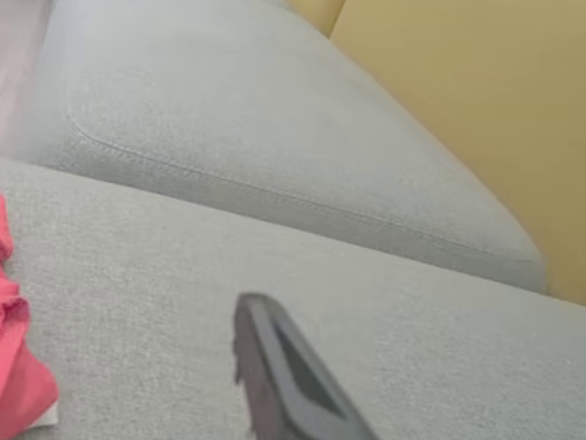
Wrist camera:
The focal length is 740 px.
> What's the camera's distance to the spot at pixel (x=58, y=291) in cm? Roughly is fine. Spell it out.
Thirty-four centimetres
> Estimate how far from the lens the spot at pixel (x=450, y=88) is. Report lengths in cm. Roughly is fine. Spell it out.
One hundred twenty-three centimetres
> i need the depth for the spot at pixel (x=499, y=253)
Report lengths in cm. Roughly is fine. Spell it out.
Eighty-three centimetres
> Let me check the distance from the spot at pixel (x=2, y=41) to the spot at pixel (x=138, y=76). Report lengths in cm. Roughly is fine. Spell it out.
One hundred thirty-six centimetres
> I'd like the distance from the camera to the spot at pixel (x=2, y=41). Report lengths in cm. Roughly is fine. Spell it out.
One hundred ninety-six centimetres
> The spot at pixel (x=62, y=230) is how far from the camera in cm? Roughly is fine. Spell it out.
Forty centimetres
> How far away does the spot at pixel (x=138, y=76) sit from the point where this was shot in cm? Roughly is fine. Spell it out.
Eighty centimetres
